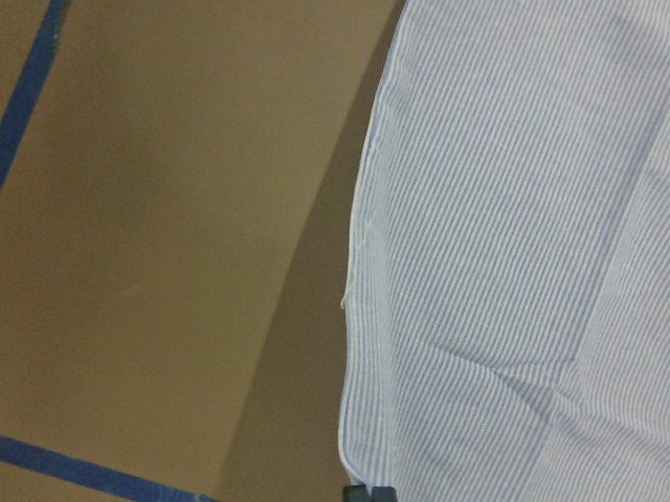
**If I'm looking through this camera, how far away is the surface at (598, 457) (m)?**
0.221 meters

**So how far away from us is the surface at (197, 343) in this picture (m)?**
0.205 meters

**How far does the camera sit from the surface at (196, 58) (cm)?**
20.6 centimeters

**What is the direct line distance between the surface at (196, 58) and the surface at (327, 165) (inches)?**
2.8 inches

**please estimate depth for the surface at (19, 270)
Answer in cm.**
19.7 centimeters

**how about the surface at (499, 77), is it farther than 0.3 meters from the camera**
no

